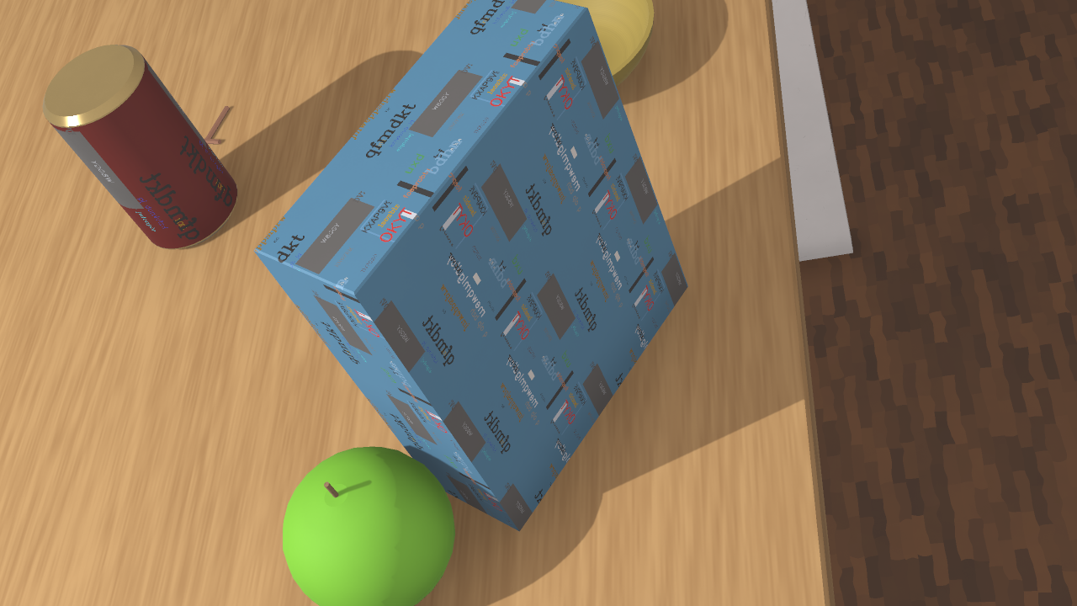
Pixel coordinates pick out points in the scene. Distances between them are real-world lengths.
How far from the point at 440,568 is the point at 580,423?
0.333 ft

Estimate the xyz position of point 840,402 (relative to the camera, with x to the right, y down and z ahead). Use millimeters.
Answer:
(321, 106, 1357)

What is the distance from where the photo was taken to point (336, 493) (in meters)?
0.570

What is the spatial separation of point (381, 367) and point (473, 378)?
4.2cm

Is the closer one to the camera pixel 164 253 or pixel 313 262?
pixel 313 262

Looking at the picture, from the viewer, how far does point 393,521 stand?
565 millimetres

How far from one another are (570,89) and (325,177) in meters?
0.109

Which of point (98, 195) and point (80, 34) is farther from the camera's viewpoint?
point (80, 34)

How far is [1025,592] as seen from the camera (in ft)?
3.876

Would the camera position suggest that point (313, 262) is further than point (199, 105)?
No

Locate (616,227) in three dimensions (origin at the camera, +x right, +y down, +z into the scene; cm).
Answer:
(3.6, -3.5, 59.9)

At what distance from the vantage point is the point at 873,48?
5.407 feet

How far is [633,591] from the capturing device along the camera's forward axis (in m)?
0.581

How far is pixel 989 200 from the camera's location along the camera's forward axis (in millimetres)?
1452

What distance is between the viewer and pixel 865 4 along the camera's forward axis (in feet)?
5.578

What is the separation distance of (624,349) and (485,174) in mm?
166

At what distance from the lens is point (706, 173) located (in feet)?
2.357
